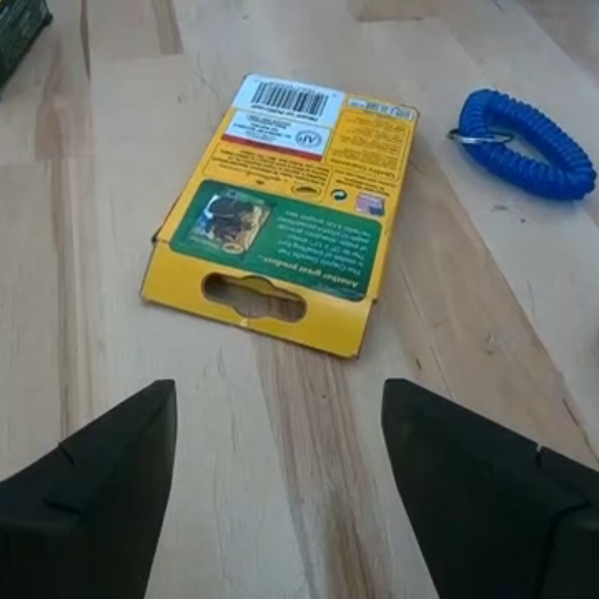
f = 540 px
Are my fingertips within 3 centimetres of the narrow yellow crayon box at (275, 230)?
[A] Yes [B] No
Answer:
[B] No
